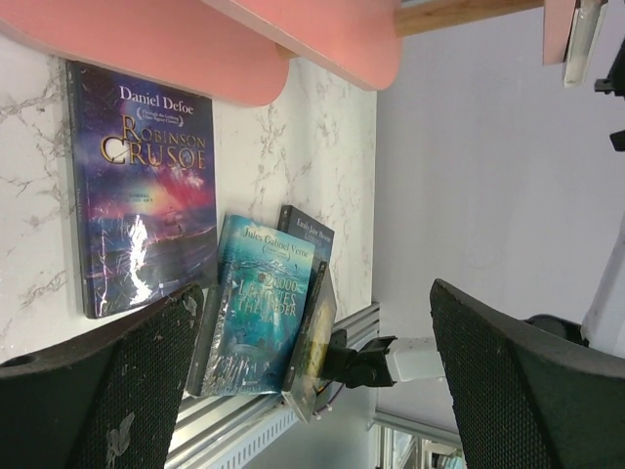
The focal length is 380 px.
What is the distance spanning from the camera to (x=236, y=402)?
522 millimetres

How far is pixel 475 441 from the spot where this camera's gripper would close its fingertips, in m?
0.074

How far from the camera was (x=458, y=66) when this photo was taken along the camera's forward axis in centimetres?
84.9

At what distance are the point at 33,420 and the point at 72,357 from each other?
1.8 centimetres

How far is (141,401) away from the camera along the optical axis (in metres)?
0.096

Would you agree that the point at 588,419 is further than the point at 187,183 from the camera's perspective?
No

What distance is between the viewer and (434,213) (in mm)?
898

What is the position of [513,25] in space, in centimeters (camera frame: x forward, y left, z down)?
(79.2, -40.7, -44.0)

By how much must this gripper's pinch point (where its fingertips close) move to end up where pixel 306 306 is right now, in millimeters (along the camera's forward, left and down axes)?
(434, 17, 88)

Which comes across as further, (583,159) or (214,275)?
(583,159)

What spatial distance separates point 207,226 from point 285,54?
0.867 ft

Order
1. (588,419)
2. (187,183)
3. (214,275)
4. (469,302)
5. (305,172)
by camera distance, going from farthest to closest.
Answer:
1. (305,172)
2. (214,275)
3. (187,183)
4. (469,302)
5. (588,419)

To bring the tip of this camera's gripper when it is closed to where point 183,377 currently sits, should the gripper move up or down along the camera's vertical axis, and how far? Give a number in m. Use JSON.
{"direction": "down", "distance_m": 0.028}

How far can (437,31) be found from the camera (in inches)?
34.14

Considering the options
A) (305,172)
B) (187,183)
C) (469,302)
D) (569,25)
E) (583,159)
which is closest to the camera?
(469,302)

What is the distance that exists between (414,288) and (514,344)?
87.9cm

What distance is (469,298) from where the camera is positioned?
0.118 metres

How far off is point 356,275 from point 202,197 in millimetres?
497

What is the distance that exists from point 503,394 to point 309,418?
1.865ft

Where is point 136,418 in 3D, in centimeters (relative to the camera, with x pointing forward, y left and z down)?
(9.4, 4.5, 4.5)

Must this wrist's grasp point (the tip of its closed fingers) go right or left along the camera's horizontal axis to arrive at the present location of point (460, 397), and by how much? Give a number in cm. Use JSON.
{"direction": "right", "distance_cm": 4.4}

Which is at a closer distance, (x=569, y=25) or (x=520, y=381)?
(x=520, y=381)

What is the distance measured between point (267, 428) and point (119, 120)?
47.5cm

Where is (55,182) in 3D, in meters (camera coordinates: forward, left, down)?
(0.314, 0.219, -0.045)

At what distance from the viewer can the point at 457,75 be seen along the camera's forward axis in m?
0.852

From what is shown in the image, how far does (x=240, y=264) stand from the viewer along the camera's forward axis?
47.4cm

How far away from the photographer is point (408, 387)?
0.957 metres
